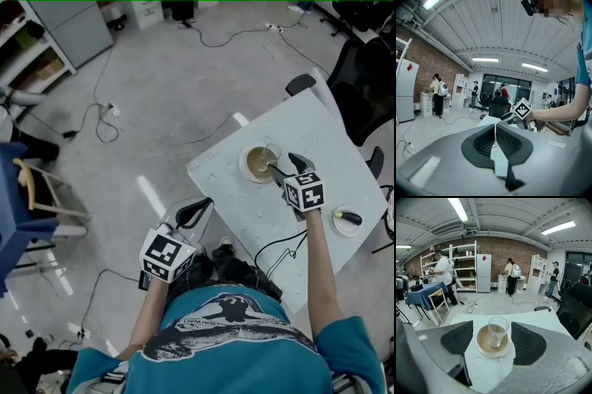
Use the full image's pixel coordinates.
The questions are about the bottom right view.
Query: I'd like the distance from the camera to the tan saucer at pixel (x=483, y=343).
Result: about 18.0 cm
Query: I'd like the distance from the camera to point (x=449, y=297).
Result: about 132.8 cm
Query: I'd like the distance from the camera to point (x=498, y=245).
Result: about 206.1 cm
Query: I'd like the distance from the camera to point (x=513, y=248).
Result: about 214.0 cm
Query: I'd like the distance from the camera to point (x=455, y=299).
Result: about 146.2 cm
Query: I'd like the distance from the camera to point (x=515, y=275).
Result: about 180.1 cm
